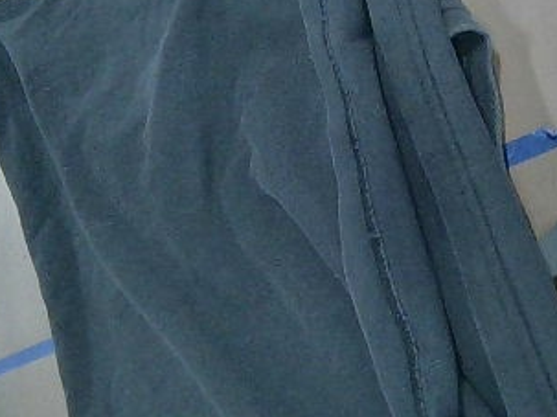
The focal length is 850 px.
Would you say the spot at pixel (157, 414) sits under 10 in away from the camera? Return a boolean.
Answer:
False
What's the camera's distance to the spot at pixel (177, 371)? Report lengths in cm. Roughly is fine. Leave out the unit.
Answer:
48
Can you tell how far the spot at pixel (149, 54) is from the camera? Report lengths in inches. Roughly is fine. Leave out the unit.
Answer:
20
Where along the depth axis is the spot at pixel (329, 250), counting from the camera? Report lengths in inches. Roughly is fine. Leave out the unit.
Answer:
16
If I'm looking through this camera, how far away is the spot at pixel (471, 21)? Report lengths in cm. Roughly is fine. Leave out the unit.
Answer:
34
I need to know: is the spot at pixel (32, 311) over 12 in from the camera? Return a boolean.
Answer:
True
